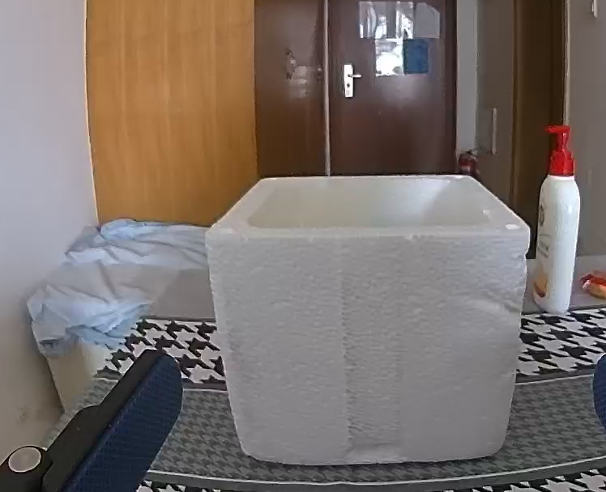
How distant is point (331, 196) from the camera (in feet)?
1.342

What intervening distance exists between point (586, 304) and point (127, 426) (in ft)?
1.747

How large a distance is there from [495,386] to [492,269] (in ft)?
0.257

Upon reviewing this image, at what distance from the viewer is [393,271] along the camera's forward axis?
0.260 m

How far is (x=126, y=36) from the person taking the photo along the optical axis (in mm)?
1438

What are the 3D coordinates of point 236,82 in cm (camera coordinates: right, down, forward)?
(-21.0, -48.9, 144.8)

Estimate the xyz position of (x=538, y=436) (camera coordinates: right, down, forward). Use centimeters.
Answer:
(16.2, 14.1, 31.1)

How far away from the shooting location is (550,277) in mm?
475

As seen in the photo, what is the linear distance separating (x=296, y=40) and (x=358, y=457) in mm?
2213

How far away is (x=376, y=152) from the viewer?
3.934 metres

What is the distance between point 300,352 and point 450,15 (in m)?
3.913

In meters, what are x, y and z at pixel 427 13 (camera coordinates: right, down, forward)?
(0.940, -1.837, 3.540)

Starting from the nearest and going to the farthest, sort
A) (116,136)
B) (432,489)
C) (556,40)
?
(432,489)
(116,136)
(556,40)

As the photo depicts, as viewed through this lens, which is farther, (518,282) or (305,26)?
(305,26)

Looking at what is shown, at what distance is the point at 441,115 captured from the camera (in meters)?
3.782

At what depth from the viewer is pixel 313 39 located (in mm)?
2966

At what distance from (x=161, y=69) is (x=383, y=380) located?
1.425m

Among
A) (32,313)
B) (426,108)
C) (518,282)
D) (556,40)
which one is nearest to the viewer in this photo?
(518,282)

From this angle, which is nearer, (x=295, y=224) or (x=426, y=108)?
(x=295, y=224)

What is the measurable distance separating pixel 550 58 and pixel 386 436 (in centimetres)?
285.7

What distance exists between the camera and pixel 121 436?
0.088 m

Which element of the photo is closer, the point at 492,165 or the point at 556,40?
the point at 556,40

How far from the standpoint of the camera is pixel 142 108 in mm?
1508
